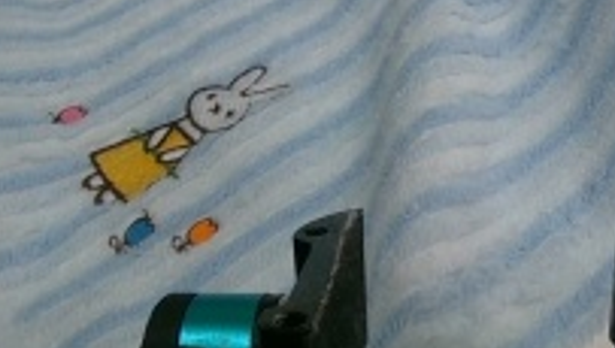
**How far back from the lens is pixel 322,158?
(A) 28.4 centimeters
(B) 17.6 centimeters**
(B)

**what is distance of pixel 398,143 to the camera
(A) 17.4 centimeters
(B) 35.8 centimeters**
(A)

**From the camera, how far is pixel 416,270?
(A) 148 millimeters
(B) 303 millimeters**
(A)

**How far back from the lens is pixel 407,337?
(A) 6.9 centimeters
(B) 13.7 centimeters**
(B)

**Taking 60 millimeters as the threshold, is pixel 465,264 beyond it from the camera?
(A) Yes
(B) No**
(A)

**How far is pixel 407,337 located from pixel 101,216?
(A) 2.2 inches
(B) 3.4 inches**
(B)

